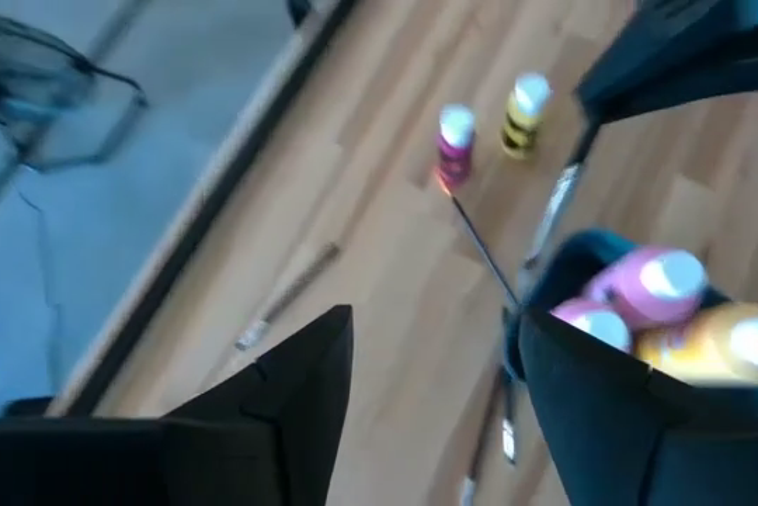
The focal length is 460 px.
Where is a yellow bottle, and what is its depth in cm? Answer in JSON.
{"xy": [739, 346], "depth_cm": 27.3}
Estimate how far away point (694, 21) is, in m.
0.152
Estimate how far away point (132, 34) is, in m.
1.667
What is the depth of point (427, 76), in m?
0.514
